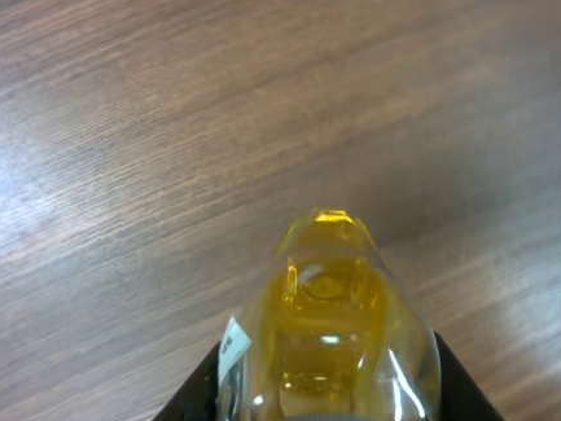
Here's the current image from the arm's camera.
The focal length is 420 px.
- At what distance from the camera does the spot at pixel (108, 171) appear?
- 0.291 meters.
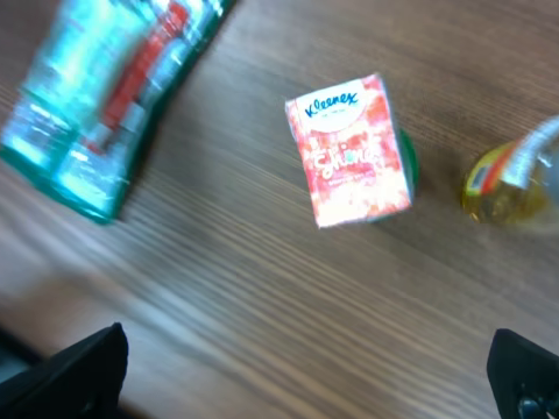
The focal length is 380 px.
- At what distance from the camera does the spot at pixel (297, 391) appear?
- 0.330 meters.
